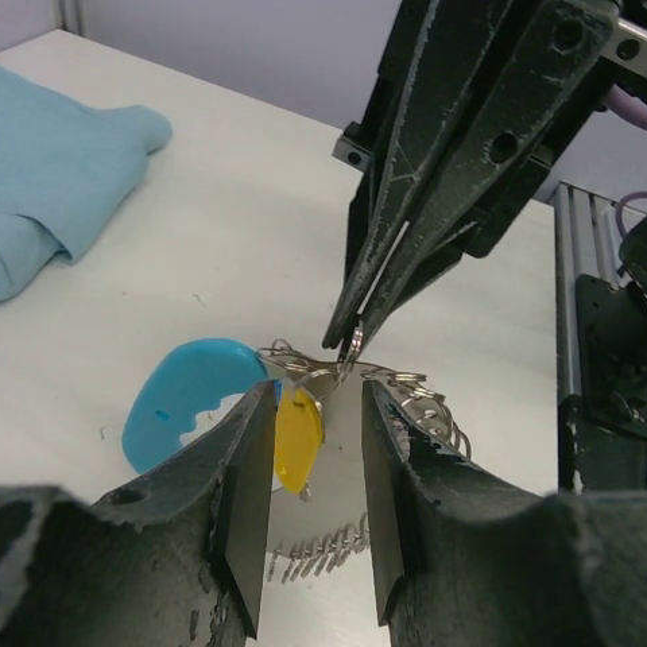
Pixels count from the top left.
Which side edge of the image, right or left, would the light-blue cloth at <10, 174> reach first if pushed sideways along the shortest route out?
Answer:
left
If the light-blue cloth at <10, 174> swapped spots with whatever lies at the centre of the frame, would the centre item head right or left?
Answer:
left
